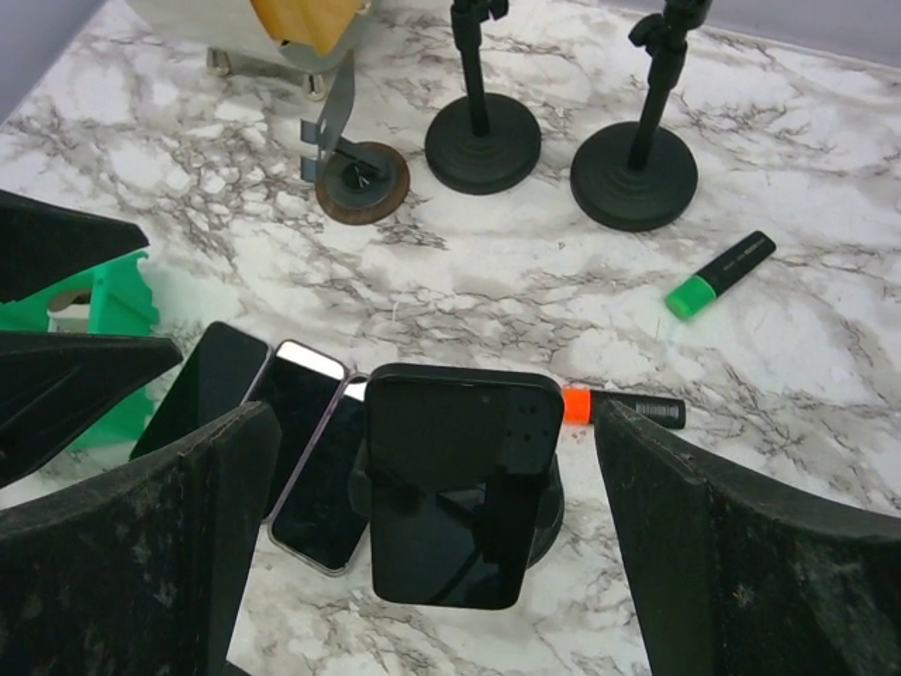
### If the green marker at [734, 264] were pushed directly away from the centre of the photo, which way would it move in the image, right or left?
right

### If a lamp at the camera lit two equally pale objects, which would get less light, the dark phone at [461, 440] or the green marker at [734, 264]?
the green marker

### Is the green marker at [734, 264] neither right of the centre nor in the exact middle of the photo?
no

